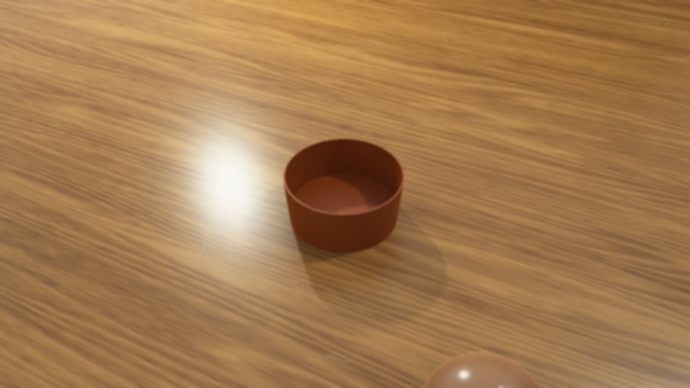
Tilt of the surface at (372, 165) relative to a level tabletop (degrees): 86
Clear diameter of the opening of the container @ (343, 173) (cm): 8.8
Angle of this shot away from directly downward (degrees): 49
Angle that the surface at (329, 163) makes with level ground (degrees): 86
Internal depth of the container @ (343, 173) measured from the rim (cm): 3.4
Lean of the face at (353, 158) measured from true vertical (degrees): 3
